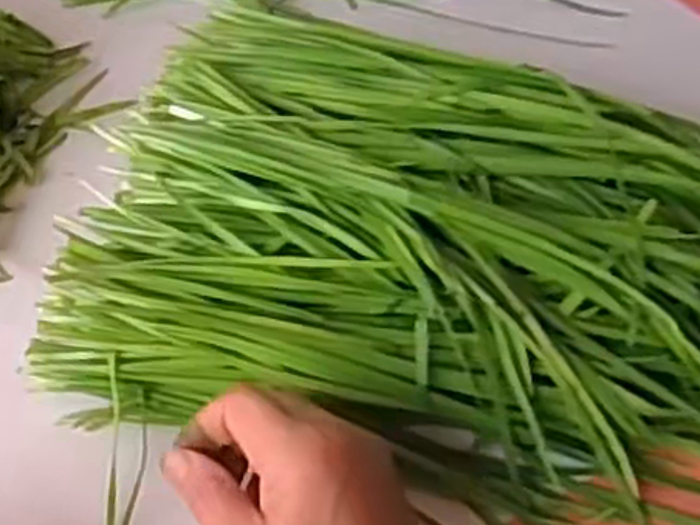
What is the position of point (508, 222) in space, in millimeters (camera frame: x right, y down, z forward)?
(67, -18, 499)

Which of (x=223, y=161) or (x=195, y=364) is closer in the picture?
(x=195, y=364)

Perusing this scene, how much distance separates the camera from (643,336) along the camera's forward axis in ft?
1.614

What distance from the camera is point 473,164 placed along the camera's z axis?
20.22 inches

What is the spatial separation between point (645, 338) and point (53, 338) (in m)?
0.257

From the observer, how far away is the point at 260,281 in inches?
18.49

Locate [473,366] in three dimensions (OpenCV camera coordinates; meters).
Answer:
(0.048, 0.044, 0.467)

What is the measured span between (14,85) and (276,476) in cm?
34.2

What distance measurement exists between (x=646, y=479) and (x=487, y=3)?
36.0 cm

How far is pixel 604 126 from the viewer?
1.739 feet

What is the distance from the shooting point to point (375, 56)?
563 mm

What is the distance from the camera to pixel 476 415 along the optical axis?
464 millimetres

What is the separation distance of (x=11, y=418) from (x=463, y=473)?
0.199 metres

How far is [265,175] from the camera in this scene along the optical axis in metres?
0.498

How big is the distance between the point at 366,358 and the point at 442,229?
0.215 ft

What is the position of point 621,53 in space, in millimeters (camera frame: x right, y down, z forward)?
(166, -134, 725)

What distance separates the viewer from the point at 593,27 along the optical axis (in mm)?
725

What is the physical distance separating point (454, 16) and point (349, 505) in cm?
43.8

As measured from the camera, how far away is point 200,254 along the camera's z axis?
1.555 ft
